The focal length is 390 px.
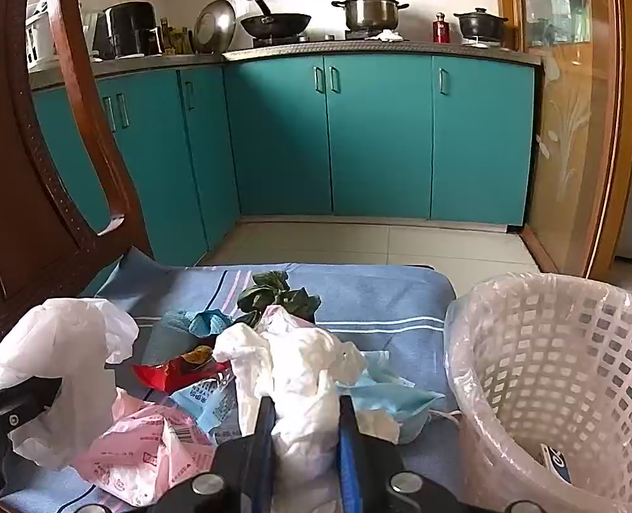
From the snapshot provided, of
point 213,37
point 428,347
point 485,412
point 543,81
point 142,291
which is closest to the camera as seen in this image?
point 485,412

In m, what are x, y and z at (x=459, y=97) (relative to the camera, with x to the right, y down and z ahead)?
(0.558, -0.640, 1.394)

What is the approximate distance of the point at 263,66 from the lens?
1.471 meters

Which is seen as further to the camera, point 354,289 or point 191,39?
point 191,39

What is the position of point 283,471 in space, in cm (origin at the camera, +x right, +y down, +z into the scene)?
(-0.9, 5.9, 9.8)

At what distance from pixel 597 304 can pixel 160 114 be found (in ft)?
3.932

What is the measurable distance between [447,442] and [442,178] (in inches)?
57.18

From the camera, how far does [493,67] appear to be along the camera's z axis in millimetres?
1306

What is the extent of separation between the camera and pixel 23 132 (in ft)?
1.085

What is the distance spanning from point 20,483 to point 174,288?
32.1cm

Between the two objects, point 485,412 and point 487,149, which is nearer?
point 485,412

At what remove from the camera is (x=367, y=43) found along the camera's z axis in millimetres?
1356

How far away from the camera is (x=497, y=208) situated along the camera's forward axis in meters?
1.567

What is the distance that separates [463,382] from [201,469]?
0.180 m

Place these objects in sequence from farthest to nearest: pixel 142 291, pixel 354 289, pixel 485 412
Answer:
pixel 142 291
pixel 354 289
pixel 485 412

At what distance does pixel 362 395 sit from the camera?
23.9 cm

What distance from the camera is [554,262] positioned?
4.081ft

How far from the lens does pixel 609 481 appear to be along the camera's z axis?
298 mm

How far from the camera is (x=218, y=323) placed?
0.379 meters

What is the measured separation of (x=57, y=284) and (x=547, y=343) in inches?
21.62

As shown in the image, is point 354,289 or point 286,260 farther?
point 286,260

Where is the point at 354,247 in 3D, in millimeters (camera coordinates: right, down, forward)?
(149, -35, 1544)

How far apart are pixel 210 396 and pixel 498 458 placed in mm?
201
